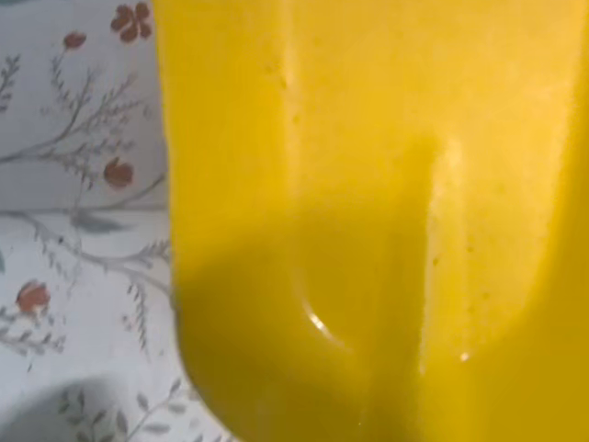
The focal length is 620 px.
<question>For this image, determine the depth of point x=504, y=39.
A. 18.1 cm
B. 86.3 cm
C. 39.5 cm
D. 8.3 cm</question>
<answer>D</answer>
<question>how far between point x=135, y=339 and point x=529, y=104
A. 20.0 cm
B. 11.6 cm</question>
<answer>A</answer>
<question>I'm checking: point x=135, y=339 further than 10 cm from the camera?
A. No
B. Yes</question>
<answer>B</answer>
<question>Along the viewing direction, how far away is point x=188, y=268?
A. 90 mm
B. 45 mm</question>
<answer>A</answer>
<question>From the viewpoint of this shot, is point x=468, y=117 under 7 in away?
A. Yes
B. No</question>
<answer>A</answer>
